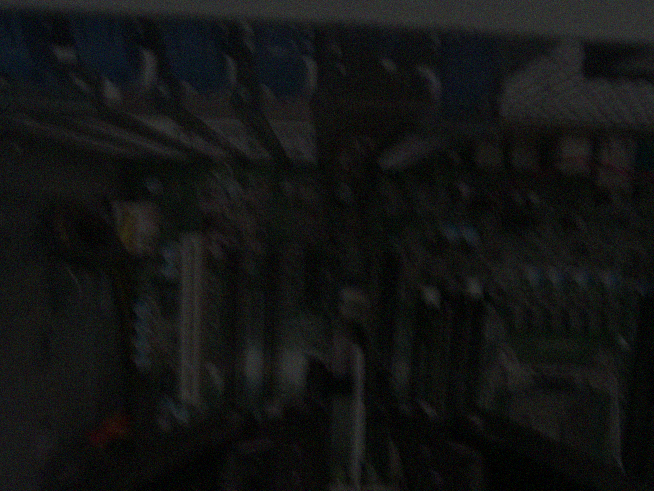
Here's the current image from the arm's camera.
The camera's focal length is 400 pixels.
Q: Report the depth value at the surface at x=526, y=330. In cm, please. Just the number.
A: 22.0
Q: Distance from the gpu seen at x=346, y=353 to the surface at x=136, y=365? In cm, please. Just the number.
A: 13.6
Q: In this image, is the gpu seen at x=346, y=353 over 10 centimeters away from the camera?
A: yes
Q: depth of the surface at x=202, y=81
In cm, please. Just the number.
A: 9.3
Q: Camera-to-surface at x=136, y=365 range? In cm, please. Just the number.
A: 21.5
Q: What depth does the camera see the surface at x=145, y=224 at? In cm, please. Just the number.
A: 19.4
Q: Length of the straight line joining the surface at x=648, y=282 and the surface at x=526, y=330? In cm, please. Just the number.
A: 7.2
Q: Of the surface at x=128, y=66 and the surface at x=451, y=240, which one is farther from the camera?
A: surface at x=451, y=240
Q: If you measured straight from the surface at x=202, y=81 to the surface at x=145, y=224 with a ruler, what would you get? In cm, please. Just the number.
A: 12.0
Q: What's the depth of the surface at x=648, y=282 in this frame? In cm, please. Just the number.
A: 21.8
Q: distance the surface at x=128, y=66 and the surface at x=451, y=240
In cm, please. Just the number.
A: 17.0
